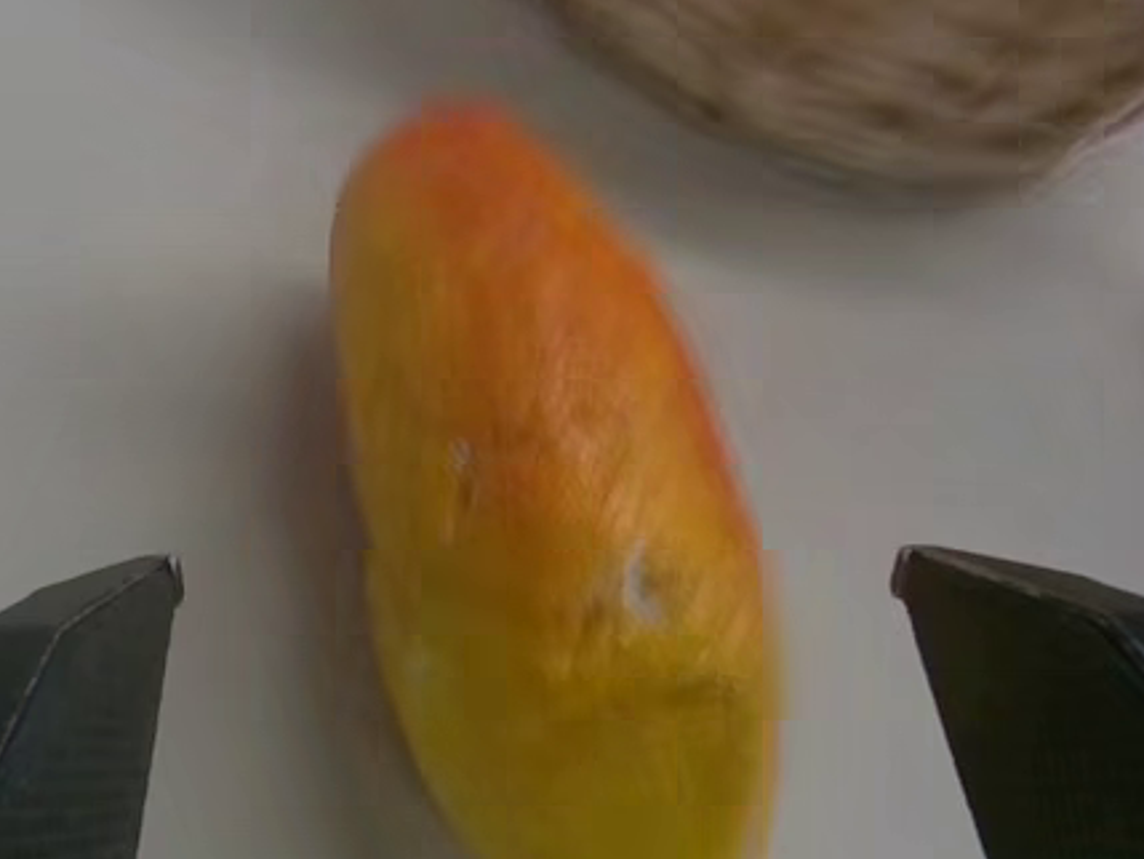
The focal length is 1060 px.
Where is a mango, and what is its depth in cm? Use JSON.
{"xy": [566, 585], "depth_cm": 11.3}
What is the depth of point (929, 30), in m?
0.186
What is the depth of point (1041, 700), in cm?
7.9
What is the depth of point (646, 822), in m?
0.114
